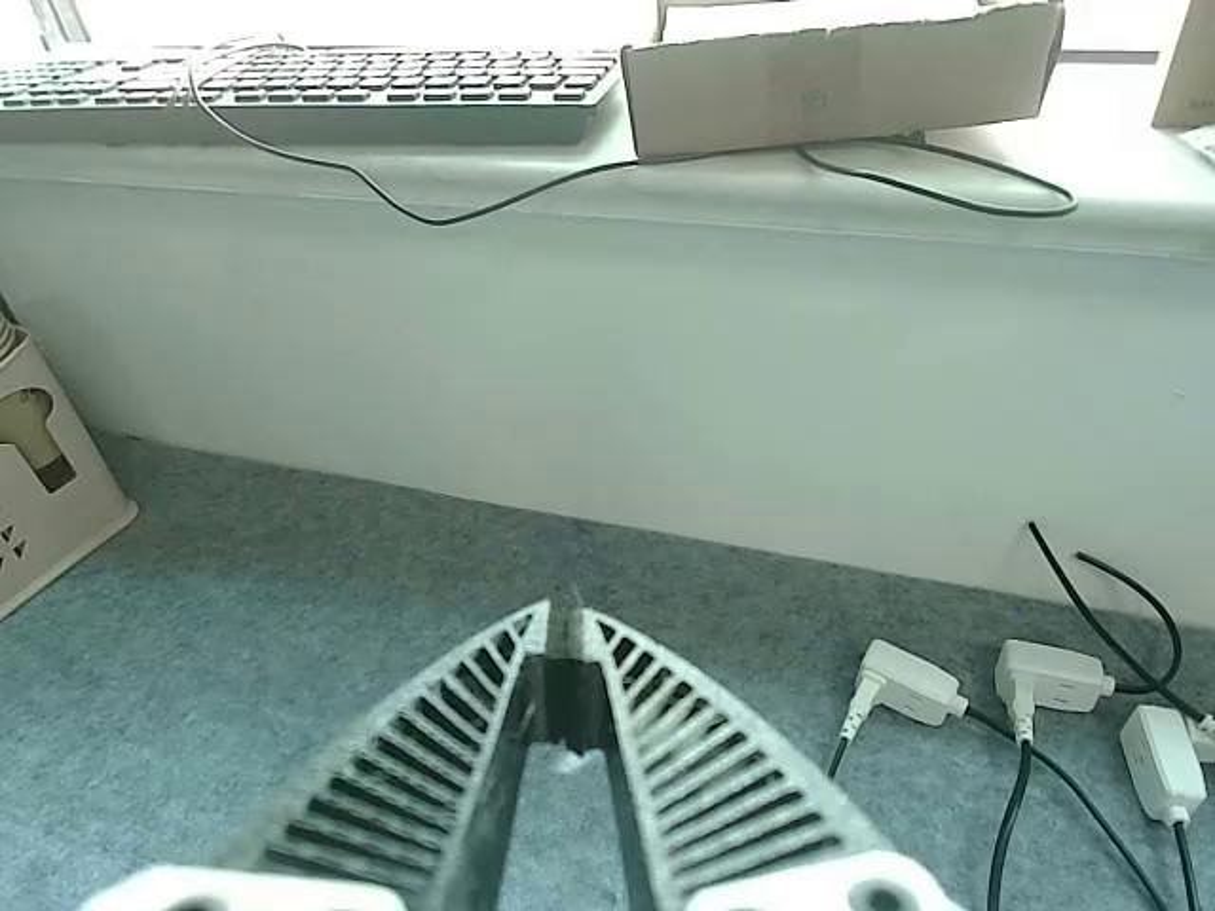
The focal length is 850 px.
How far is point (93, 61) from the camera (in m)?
0.529
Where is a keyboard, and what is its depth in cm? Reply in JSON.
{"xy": [317, 95], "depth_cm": 43.9}
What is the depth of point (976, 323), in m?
0.418
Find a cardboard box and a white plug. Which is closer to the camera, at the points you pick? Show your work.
Cardboard box: at (807, 71), depth ≈ 36.8 cm
White plug: at (1162, 760), depth ≈ 40.5 cm
Comparison: 36.8 < 40.5
Answer: cardboard box
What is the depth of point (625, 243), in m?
0.451
